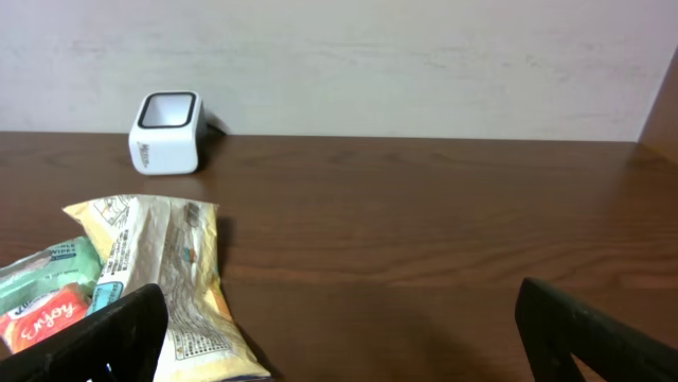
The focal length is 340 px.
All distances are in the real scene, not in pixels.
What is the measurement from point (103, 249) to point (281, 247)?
153 mm

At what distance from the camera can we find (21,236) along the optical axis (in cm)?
36.6

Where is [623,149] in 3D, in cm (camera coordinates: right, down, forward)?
(47.4, -6.7, 56.1)

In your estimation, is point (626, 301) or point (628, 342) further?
point (626, 301)

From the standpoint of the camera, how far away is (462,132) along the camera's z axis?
1.919 feet

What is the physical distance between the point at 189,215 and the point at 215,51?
0.323 meters

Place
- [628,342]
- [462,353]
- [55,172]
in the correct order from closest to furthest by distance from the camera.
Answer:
[628,342] → [462,353] → [55,172]

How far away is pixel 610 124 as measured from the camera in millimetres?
569

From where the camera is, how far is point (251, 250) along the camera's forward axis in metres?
0.350

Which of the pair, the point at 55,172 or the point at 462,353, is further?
the point at 55,172

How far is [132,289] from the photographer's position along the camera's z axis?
0.727ft

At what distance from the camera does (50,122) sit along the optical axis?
59.7 centimetres

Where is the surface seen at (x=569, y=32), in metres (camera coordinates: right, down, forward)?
(0.344, -0.231, 0.501)

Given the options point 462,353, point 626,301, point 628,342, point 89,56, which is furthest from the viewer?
point 89,56

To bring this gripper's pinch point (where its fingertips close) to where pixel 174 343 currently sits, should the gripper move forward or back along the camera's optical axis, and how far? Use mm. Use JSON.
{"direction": "forward", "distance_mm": 116}

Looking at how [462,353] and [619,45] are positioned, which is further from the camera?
[619,45]

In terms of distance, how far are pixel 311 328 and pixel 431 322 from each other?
0.097 m

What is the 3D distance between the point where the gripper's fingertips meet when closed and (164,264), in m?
0.215

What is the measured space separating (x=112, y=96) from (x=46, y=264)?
0.386m

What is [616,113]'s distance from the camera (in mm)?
559

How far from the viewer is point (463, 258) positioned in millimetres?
341

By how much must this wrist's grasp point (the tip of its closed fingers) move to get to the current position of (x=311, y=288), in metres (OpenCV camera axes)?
(-0.021, 0.053, 0.214)

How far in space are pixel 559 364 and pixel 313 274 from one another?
0.836 ft

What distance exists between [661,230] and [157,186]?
60.7 cm

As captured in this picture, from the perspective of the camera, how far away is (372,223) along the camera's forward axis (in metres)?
0.388

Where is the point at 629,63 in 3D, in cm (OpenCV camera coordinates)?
(44.9, -19.3, 52.0)

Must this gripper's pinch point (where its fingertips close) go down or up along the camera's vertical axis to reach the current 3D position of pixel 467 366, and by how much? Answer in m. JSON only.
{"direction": "down", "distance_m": 0.093}
